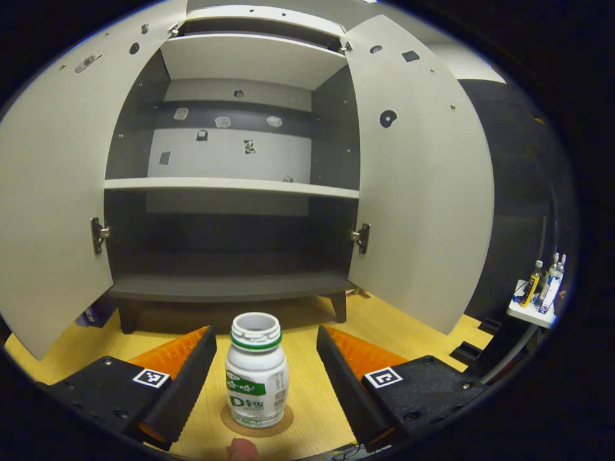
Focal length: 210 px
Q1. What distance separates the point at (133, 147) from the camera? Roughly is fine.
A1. 30 cm

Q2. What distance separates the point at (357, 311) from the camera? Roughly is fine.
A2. 45 cm

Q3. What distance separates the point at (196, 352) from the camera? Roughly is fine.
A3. 9 cm

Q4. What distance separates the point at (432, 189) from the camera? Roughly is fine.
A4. 24 cm

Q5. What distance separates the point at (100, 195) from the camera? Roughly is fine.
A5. 18 cm

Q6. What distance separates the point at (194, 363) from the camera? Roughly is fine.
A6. 8 cm

